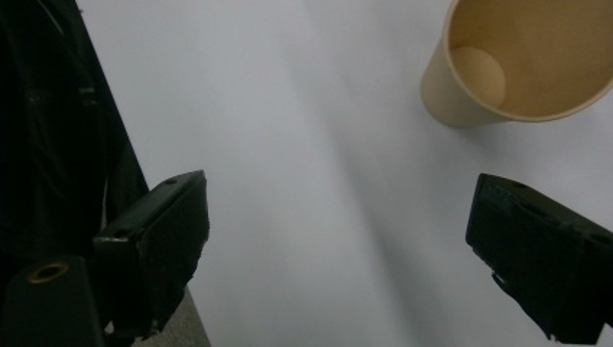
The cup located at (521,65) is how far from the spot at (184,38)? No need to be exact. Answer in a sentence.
It comes to 23 cm.
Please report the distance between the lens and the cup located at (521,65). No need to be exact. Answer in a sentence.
I'd estimate 19 cm.
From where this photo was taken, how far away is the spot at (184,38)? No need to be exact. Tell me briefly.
23 cm.
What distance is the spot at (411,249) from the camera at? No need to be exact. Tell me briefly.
Depth: 22 cm.
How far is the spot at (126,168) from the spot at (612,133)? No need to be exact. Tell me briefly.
Somewhere around 37 cm.
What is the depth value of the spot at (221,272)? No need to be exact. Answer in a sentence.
The spot at (221,272) sits about 23 cm away.
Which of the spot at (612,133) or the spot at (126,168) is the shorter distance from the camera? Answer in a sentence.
The spot at (612,133) is closer to the camera.
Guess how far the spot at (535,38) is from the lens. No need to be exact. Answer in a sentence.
It's roughly 17 cm from the lens.
